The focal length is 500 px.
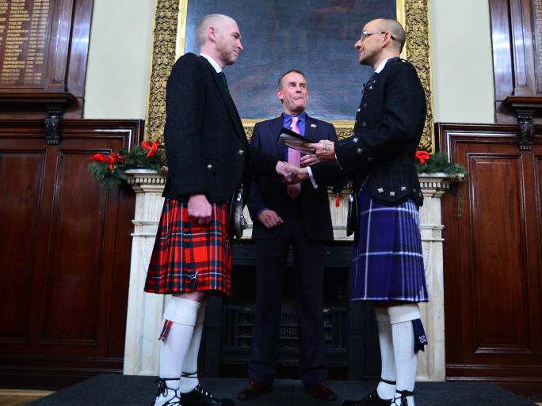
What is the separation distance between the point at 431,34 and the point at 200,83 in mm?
2804

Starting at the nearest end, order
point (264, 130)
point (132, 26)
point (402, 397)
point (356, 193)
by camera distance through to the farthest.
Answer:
point (402, 397) < point (356, 193) < point (264, 130) < point (132, 26)

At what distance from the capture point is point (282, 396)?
249 centimetres

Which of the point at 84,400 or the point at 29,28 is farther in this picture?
the point at 29,28

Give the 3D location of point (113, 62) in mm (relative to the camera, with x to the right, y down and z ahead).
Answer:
(-1325, -1194, 4236)

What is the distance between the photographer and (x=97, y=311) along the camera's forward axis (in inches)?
153

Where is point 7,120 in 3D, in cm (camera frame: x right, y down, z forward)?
(-213, -67, 413)

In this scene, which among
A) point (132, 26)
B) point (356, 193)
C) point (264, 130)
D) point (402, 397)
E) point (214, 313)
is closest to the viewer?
point (402, 397)

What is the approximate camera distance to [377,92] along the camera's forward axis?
6.79 ft

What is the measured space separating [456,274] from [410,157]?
2026mm

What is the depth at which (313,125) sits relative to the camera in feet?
9.58

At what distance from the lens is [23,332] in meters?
3.91

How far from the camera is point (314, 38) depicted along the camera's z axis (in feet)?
13.5

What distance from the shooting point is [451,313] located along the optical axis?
3.70 m

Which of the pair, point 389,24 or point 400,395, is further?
point 389,24

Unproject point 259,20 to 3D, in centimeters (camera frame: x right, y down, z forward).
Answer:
(-10, -155, 418)

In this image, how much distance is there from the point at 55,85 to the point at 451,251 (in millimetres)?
3471

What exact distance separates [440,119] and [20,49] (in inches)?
141

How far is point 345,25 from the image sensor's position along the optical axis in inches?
162

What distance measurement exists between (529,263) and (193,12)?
3384mm

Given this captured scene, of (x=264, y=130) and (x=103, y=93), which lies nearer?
(x=264, y=130)

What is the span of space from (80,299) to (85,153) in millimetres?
1161

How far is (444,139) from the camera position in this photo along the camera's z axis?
3.90m
